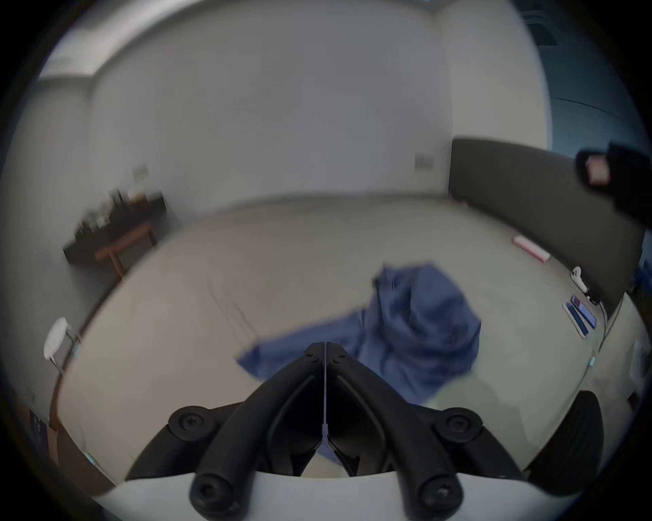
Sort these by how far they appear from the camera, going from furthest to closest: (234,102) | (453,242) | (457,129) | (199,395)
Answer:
(457,129)
(234,102)
(453,242)
(199,395)

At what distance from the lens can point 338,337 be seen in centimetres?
33.3

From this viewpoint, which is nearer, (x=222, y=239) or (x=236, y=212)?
(x=222, y=239)

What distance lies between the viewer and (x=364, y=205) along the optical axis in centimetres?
105.6

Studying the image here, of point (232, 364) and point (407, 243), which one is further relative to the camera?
point (407, 243)

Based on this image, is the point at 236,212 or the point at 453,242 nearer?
the point at 453,242

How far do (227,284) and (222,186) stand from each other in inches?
38.57

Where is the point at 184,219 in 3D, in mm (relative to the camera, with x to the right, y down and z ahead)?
(-1096, -324, 1216)

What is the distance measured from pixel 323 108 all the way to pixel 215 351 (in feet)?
4.437

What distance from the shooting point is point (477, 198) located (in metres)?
1.019

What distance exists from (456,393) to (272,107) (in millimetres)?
1494

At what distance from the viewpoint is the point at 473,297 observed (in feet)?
1.287

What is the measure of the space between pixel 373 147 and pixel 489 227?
89.5 centimetres

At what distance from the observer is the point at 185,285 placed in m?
0.497

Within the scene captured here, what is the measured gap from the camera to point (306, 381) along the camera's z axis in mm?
74

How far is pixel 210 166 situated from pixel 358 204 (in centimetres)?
102.3

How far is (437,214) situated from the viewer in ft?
3.026

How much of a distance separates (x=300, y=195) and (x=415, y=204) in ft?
2.485

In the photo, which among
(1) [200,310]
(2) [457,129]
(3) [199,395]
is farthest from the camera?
(2) [457,129]

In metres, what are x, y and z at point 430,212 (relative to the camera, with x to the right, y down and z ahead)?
(0.575, -0.271, 0.951)

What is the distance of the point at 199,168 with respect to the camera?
1.047m

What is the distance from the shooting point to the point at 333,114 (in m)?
1.013

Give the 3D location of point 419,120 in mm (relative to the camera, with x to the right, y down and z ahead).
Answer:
(683, -1033, 1062)
